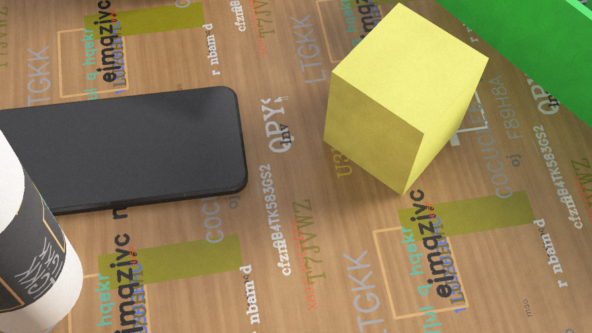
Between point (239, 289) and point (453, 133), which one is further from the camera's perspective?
point (453, 133)

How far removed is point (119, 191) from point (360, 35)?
0.195 m

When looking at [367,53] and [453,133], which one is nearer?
[367,53]

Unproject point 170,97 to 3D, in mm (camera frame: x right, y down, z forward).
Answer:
(-80, -44, 475)

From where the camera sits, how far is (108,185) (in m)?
0.444

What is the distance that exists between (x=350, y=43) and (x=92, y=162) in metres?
0.189

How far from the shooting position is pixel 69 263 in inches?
15.64

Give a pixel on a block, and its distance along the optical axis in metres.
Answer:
(400, 96), 0.401 metres

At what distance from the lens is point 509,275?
0.434 m

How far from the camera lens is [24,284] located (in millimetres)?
358

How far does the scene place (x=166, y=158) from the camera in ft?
1.490

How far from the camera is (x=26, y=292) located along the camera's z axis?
1.194ft

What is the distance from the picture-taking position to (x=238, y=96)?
487 millimetres

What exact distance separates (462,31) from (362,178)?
0.452ft

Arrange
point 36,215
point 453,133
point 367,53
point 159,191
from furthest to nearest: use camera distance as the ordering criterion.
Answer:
point 453,133, point 159,191, point 367,53, point 36,215

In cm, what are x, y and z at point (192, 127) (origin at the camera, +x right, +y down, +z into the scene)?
(-6.4, -2.4, 46.5)

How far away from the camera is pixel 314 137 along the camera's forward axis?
0.474m

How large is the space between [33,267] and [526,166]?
296 mm
